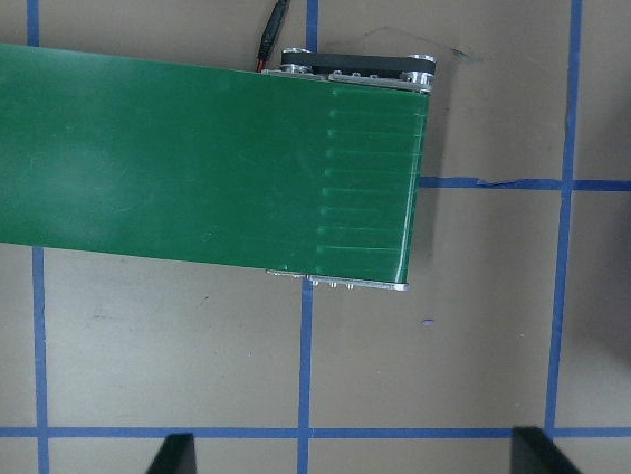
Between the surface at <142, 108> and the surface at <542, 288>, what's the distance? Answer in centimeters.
38.7 centimeters
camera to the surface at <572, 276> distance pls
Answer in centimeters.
48.8 centimeters
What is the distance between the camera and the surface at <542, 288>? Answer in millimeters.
487 millimeters
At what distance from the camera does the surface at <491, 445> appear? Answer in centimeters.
49.8 centimeters
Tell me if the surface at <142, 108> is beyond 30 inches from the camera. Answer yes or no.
No
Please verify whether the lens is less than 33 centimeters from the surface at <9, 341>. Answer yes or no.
No
